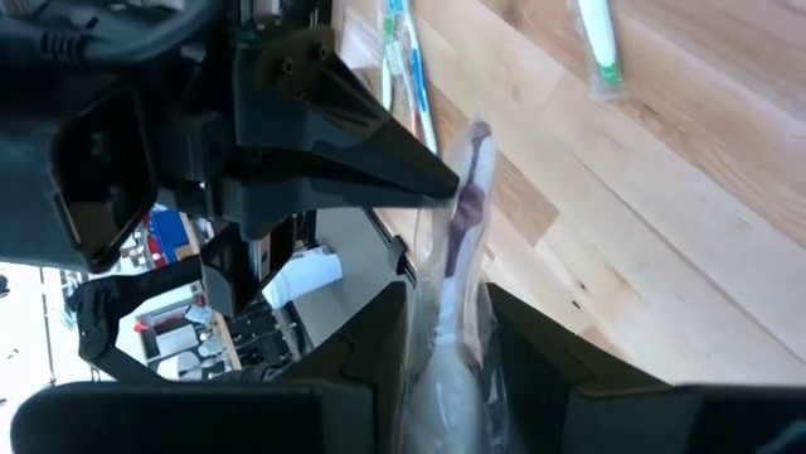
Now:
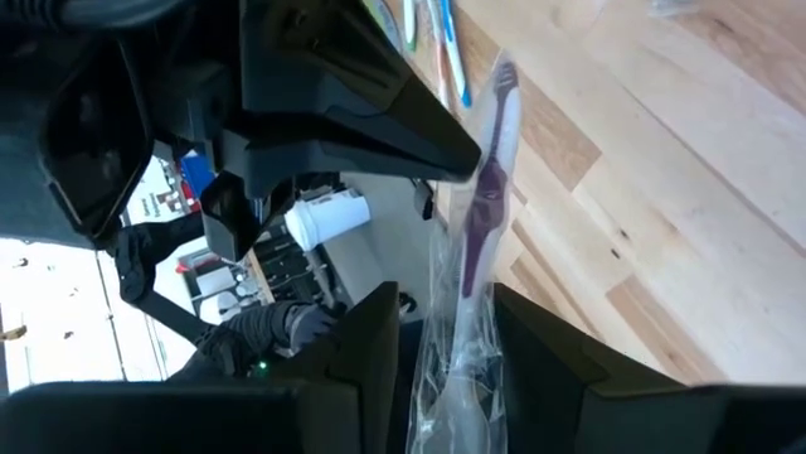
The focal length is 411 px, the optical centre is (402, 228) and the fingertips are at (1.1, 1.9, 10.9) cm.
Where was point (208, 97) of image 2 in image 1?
[208, 141]
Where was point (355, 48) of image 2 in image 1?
[338, 99]
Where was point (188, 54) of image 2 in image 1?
[191, 105]
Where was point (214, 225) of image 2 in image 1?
[213, 274]
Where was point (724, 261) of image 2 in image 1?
[669, 310]
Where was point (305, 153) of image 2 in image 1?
[296, 190]
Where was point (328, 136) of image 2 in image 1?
[316, 174]
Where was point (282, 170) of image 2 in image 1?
[276, 209]
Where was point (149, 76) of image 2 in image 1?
[156, 124]
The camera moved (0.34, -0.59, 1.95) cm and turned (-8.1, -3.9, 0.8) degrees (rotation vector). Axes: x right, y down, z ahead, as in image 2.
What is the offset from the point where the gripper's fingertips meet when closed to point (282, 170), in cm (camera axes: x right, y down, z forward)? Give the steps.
Same point in image 1: (276, 209)
Lens distortion: small
With the camera's turn undone = (276, 209) rotated by (8.1, 3.9, -0.8) degrees = (304, 152)
Disparity in x = 304 − 282 = 22 px
Pixels from centre = 304 − 402 = -98 px
Depth = (focal length × move right − pixels from centre × move ahead) / disparity = (411 × 0.34 − (-98) × 1.95) / 22 = (139.74 − (-191.1)) / 22 = 330.84 / 22 = 15.0 cm
Right of the camera = (x − centre x) × depth / focal length = (282 − 402) × 15.0 / 411 = -4.4 cm
Down from the camera = (y − centre y) × depth / focal length = (170 − 228) × 15.0 / 411 = -2.1 cm
Offset = (right, down, depth) − fingertips = (-4.4, -2.1, 15.0) − (1.1, 1.9, 10.9) = (-5.5, -4.0, 4.1) cm
If I closed now, would that point be between the fingertips? no
